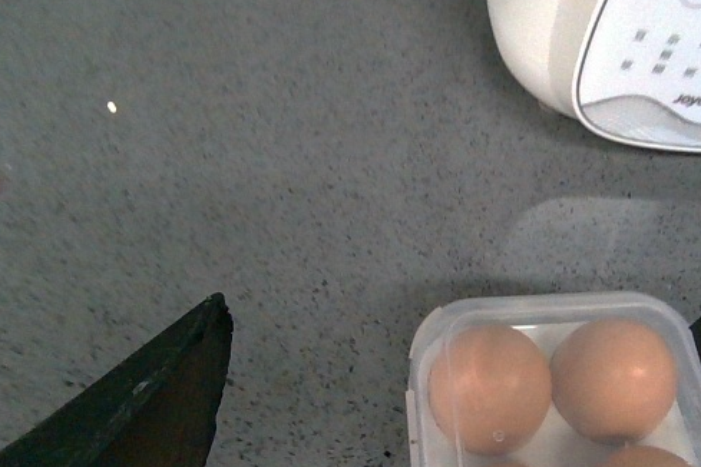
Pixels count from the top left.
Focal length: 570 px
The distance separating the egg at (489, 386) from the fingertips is 8 cm.
